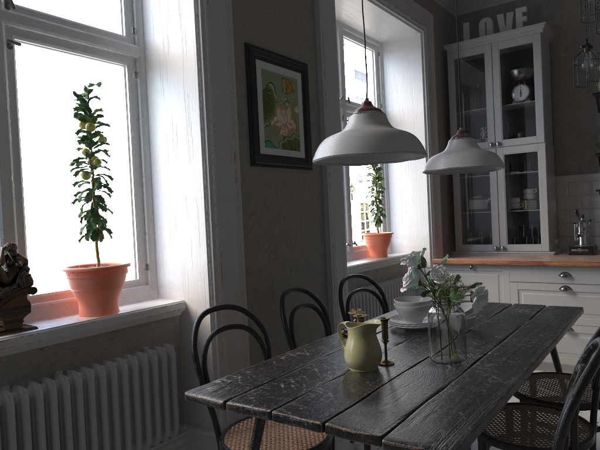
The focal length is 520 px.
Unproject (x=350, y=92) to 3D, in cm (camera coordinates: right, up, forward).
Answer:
(59, 281, 1103)

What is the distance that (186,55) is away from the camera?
2376 mm

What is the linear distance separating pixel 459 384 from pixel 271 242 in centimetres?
136

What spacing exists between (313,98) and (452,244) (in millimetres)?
2389

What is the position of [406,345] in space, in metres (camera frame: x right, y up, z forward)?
(0.34, -0.49, 2.12)

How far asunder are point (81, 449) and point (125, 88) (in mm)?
1615

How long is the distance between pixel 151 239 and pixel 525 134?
324 cm

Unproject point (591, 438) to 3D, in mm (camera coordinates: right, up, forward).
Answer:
(949, -753, 1830)

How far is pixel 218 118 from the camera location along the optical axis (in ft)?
7.88

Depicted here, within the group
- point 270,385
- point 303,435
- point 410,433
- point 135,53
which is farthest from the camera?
point 135,53

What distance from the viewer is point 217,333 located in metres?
2.11

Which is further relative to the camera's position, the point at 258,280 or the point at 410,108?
the point at 410,108

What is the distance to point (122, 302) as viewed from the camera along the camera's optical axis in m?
2.41

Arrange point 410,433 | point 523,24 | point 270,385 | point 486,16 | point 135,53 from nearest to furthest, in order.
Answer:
point 410,433, point 270,385, point 135,53, point 523,24, point 486,16

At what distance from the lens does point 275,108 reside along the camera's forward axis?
109 inches

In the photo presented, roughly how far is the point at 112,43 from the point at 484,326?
2.16m

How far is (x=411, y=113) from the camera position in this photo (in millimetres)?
4460

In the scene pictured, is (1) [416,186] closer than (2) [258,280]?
No

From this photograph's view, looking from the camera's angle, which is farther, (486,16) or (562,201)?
(486,16)

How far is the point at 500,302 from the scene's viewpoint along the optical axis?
13.4 feet

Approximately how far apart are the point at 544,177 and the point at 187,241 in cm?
312

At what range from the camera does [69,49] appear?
89.0 inches

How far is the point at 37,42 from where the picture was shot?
84.7 inches
